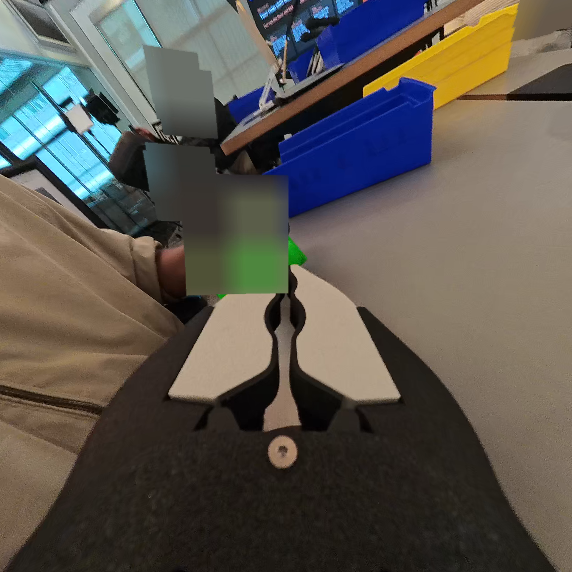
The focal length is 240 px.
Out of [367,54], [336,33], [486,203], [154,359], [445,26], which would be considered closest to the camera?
[154,359]

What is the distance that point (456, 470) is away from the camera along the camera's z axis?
0.05 meters

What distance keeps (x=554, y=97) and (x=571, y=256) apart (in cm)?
38.7

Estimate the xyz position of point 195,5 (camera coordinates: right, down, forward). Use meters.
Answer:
(-1.309, -4.071, 3.487)

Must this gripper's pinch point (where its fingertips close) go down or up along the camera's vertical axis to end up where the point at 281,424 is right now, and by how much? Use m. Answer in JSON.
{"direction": "down", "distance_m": 0.127}

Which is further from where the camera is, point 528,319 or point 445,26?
point 445,26

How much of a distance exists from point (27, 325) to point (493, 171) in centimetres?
56.1

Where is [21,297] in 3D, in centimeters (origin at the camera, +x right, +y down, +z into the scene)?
(-26.4, 1.1, 24.0)

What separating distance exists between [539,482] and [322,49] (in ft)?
3.75

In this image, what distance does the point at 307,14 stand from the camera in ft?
9.24

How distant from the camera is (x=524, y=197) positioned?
259mm

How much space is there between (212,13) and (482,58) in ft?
16.13

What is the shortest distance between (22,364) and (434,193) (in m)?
0.51

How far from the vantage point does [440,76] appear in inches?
20.39

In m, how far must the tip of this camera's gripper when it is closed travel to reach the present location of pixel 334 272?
0.18

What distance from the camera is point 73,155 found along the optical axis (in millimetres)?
3786

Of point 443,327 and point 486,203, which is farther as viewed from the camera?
point 486,203

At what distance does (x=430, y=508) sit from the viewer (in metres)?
0.04

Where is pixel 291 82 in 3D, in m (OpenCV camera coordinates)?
(0.047, -1.645, 1.942)

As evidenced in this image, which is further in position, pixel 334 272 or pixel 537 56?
pixel 537 56

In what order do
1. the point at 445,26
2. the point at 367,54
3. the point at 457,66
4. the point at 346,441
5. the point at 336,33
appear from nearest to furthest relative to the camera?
the point at 346,441
the point at 457,66
the point at 367,54
the point at 336,33
the point at 445,26

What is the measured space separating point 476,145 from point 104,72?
5.30 m

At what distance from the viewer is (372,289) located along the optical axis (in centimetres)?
26.4

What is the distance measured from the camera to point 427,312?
0.709 ft

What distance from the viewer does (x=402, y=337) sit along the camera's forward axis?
211 millimetres

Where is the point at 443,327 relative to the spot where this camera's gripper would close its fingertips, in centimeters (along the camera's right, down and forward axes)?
(13.2, 4.4, 5.7)

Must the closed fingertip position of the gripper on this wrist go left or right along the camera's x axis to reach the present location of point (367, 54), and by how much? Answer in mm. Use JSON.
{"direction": "right", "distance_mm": 215}
